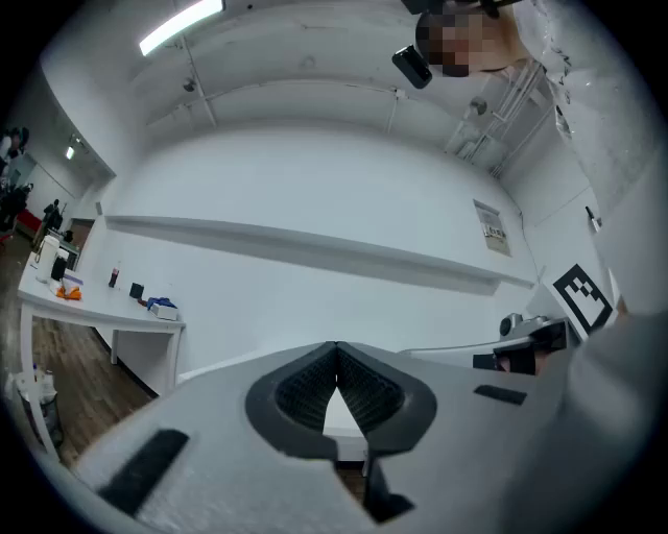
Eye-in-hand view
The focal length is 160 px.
What's the z-distance of the point at (477, 292) from the camera? No need to be exact. Answer: 1.08 m
Report the point-to-point distance between the point at (220, 153) and the point at (477, 292). No need to be exact. Answer: 2.83 m
Find the distance between the point at (285, 328) and the point at (370, 138). No need to be exact. Answer: 2.00 m
Which would the camera see as farther away: the point at (405, 258) or the point at (370, 138)? Answer: the point at (370, 138)
If you measured straight from the point at (405, 258) to the point at (241, 212) with a ruler, what would you get? No need to be exact. Answer: 1.20 m
How much greater is the camera distance to the point at (220, 153) than to the point at (285, 328)? No need to be exact. Answer: 0.35 m
What's the distance from my viewpoint to the point at (241, 212)? No need to be exact. Answer: 0.97 m
